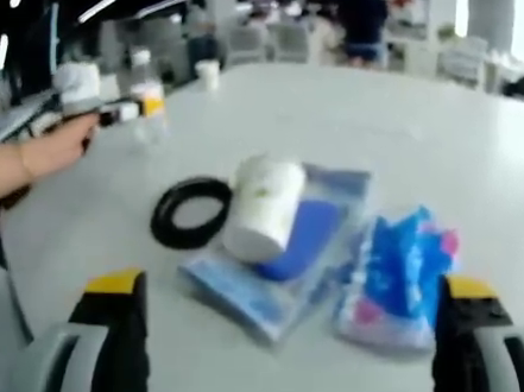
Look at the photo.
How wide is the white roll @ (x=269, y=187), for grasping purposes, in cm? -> about 5.3 cm
